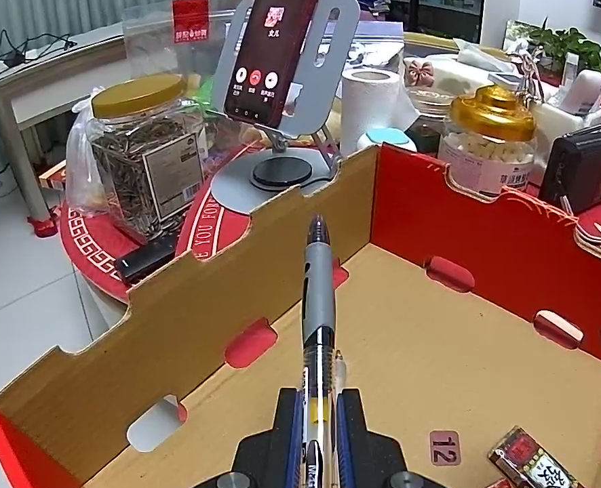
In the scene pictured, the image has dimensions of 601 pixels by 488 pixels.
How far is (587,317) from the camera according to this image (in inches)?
9.04

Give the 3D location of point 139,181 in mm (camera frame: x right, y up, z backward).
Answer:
(-182, 75, -447)

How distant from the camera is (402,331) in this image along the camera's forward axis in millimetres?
266

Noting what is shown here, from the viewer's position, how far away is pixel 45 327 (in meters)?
0.874

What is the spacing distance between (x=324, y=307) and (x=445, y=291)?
186 mm

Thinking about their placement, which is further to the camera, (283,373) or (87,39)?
(87,39)

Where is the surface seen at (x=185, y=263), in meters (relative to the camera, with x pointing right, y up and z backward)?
(-0.056, -0.009, -0.198)

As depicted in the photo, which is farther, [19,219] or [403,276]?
[19,219]

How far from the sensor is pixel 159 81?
44.0cm

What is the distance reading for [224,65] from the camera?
40.1 centimetres

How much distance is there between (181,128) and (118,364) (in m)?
0.330

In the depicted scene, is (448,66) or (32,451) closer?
(32,451)

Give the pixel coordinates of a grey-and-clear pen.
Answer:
(319, 378)

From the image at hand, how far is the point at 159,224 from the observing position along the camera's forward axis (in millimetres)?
473

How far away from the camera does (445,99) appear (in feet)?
1.435

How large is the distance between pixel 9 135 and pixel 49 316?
1.822 feet

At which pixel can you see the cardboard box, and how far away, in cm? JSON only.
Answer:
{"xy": [205, 324], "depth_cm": 22.4}

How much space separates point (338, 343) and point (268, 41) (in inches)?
10.70

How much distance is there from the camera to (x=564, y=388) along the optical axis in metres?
0.219
